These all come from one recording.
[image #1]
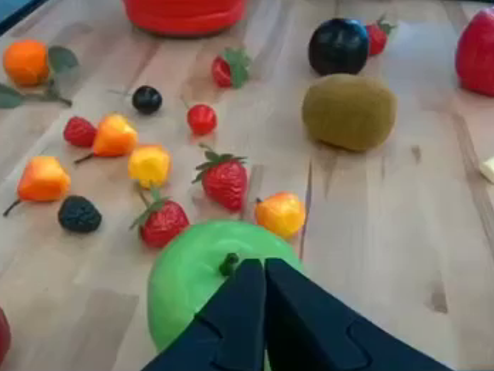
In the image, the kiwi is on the right.
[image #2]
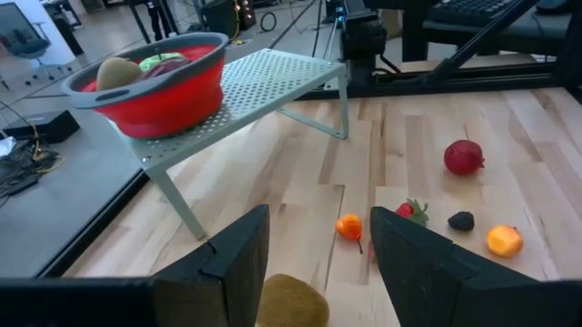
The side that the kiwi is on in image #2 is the left.
